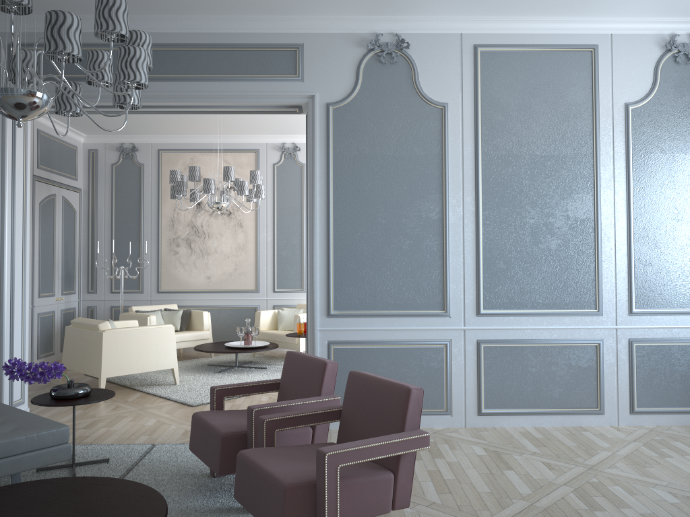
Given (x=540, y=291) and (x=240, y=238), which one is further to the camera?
(x=240, y=238)

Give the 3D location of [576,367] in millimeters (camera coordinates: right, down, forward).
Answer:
(1554, 801, 4011)

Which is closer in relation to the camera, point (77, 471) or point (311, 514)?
point (311, 514)

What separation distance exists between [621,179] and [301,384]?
2608mm

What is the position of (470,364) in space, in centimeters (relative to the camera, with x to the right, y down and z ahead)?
(84, 78, 400)

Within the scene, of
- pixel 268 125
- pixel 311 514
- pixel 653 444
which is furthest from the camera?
pixel 268 125

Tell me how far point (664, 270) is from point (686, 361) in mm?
628

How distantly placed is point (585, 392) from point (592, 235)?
1051 millimetres

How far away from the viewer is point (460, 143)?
13.3 feet

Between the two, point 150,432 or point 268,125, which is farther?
point 268,125

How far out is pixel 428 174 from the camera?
13.2 feet

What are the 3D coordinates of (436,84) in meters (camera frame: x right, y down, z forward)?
(0.62, -1.11, 4.05)

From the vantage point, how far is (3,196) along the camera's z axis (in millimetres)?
3985

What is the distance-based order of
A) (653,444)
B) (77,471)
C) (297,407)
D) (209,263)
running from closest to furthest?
(297,407), (77,471), (653,444), (209,263)

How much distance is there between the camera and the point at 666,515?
8.45 feet

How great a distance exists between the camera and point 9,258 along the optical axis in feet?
13.2

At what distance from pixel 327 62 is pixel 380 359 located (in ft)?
6.68

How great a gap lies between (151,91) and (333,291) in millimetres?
1817

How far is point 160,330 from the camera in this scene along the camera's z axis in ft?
17.5

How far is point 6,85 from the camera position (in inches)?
87.6

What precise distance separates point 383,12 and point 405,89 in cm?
51

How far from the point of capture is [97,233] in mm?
7598

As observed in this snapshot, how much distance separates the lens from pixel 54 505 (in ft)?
6.95
